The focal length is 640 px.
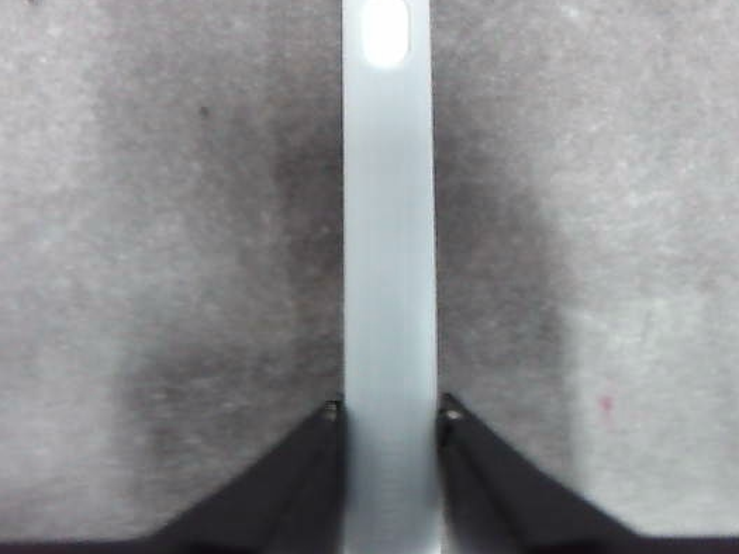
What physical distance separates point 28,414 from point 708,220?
0.15m

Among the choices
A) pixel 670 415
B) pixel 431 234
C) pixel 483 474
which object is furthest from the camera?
pixel 670 415

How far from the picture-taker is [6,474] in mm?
123

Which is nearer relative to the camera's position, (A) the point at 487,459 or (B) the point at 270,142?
(A) the point at 487,459

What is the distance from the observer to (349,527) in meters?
0.12

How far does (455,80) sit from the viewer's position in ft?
0.50

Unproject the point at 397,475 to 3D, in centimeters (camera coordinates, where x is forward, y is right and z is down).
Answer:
(11.4, 0.5, 3.6)

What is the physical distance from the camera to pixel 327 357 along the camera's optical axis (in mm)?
135

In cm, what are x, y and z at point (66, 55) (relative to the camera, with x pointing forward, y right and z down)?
(14.1, -6.5, -4.8)

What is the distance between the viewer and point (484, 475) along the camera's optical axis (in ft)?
0.31

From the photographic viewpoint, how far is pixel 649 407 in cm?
14.2

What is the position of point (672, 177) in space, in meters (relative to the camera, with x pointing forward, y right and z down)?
(0.154, 0.074, -0.024)

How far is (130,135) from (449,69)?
74 millimetres

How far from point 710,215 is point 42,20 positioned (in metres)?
0.16

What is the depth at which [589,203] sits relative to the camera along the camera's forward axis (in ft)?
0.49

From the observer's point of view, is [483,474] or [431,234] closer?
[483,474]

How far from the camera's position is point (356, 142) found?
118 mm

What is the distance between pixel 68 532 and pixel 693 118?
0.17m

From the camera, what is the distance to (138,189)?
0.14 metres

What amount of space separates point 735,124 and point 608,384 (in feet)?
0.25

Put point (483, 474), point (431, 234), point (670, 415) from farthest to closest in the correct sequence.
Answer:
point (670, 415) > point (431, 234) > point (483, 474)

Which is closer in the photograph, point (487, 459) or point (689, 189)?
point (487, 459)
